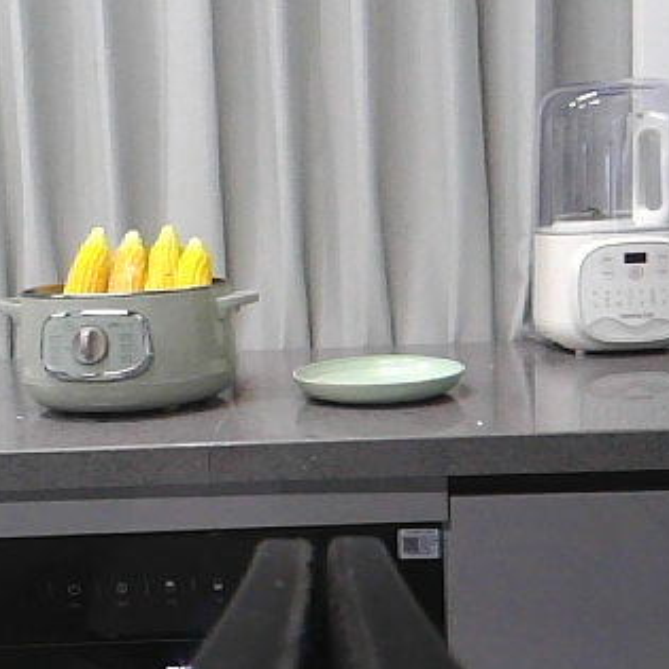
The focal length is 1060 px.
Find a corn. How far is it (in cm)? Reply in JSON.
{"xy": [90, 270], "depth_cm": 125.5}
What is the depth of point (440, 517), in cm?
102.1
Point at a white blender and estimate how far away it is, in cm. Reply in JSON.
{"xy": [612, 236], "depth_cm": 139.6}
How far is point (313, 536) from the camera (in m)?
1.028
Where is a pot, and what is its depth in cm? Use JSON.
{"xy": [145, 349], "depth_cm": 110.3}
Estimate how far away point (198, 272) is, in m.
1.236
